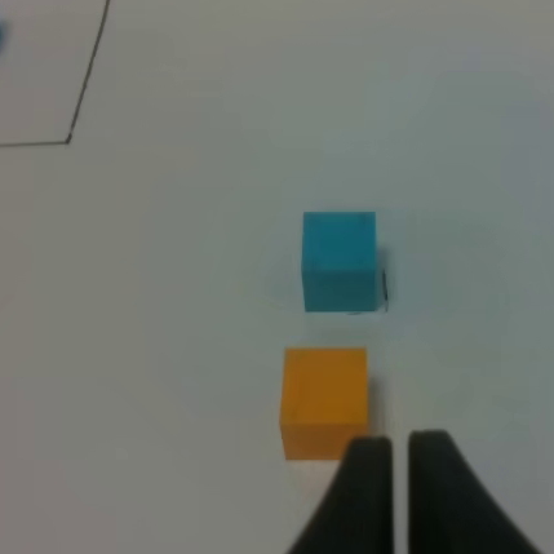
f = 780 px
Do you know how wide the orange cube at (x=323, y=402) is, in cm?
About 4.1 cm, judging by the image.
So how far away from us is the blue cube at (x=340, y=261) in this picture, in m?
Its depth is about 0.416 m.
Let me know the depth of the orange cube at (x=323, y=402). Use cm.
It's about 36.5 cm away.
